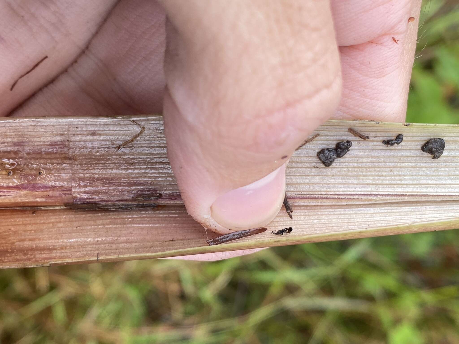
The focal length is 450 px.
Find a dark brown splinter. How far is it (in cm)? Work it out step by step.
Pixel: (108, 206)
Opposite edges: (63, 206), (156, 206)
Apparent span = 156 - 63 = 93 px
Real span ≈ 1.8 cm
Depth = focal length × real span / apparent span = 450 × 1.8 / 93 = 8.7 cm
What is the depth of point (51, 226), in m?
0.086
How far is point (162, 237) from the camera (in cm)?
8.5
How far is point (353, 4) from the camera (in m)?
0.101
